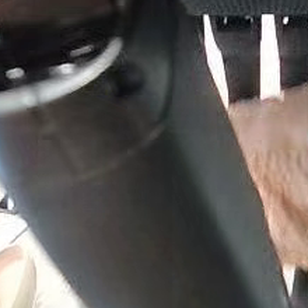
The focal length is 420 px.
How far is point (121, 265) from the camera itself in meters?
0.07

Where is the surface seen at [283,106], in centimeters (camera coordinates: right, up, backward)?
(4.5, 1.7, -14.3)

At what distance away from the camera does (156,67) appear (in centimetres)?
6.0

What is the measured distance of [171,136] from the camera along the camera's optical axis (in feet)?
0.20

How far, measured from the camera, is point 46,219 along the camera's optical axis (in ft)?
0.23

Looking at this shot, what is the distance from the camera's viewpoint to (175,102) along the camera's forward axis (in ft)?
0.20

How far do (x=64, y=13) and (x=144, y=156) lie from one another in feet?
0.07

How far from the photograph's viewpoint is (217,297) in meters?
0.08

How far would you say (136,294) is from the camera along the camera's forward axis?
7.9 cm

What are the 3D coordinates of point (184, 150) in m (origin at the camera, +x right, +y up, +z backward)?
(0.004, 0.001, -0.065)

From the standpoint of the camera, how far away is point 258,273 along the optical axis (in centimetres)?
8.3

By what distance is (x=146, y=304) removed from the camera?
80 millimetres

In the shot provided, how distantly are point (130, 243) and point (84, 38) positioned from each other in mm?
32

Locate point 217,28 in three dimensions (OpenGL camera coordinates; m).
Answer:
(0.017, 0.035, -0.113)

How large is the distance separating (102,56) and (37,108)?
0.01 m
